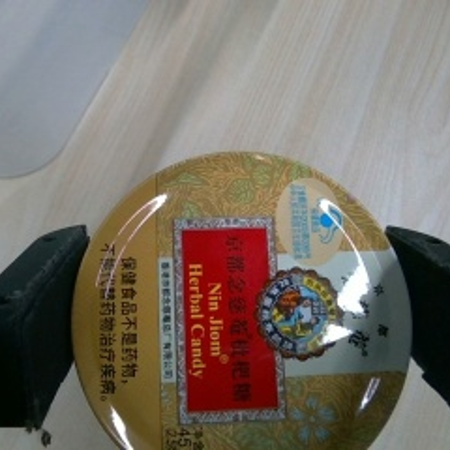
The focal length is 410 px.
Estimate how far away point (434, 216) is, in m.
0.187
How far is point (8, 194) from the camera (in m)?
0.183
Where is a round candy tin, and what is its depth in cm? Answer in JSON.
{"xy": [240, 314], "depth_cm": 7.4}
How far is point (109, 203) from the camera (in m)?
0.184
